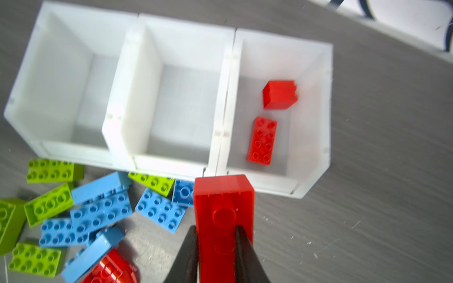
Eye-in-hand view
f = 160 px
### Of the glossy red plastic brick at (279, 91) or the blue brick at (154, 206), which one would someone be wrong to call the one on the right in this photo?
a: the glossy red plastic brick
b: the blue brick
b

### Taking horizontal pixel position as a number rising toward the right, does the glossy red plastic brick at (279, 91) score higher than the blue brick at (154, 206)?
a: yes
b: no
a

